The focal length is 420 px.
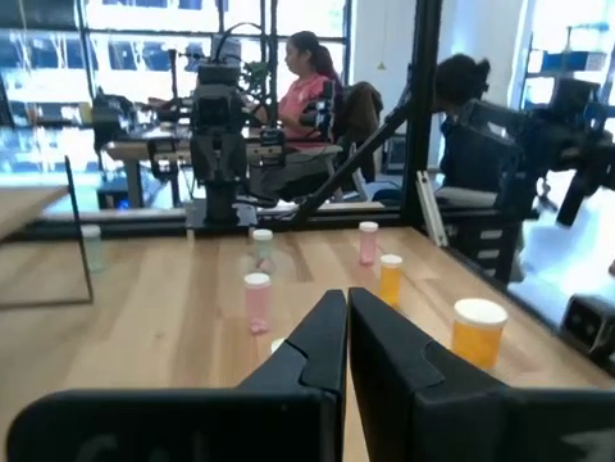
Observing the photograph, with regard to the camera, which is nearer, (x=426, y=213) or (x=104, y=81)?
(x=426, y=213)

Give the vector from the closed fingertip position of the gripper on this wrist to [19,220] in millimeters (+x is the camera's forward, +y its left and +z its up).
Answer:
(243, 256, 29)

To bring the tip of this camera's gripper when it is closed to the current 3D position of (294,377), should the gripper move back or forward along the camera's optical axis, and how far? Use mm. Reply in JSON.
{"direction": "back", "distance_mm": 48}

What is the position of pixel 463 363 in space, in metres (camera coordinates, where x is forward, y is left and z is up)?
(0.066, -0.025, -0.021)

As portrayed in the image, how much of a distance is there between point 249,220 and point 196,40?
3293 mm

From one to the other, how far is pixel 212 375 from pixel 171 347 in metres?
0.067

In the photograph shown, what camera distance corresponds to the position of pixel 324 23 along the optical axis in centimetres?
383.9

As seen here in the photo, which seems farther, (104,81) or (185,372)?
(104,81)

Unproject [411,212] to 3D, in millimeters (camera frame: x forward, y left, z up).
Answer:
(820, -206, 36)

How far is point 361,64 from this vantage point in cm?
396.0

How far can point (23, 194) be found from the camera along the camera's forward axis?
0.412 m

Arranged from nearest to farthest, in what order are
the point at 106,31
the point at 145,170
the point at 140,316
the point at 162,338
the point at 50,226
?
the point at 162,338
the point at 140,316
the point at 50,226
the point at 145,170
the point at 106,31

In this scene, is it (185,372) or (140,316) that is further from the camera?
(140,316)

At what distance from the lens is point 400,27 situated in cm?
391.4

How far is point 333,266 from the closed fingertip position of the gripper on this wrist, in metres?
0.521

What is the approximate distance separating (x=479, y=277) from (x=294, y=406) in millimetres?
614

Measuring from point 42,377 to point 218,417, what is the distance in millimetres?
424

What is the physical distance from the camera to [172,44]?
11.547ft

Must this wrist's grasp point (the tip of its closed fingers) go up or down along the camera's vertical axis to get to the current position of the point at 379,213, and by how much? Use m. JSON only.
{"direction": "up", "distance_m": 0.055}

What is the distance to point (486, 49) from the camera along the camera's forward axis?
376.7 cm

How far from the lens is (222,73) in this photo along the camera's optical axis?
58.8 centimetres

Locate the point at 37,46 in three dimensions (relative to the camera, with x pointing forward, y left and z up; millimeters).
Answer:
(3348, 2194, 1495)

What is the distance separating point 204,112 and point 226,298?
25.0cm

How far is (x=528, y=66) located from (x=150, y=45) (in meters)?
3.369

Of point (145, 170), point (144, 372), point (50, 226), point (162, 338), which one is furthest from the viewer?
point (145, 170)

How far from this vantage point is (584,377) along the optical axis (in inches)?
14.99

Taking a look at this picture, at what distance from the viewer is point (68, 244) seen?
27.25 inches
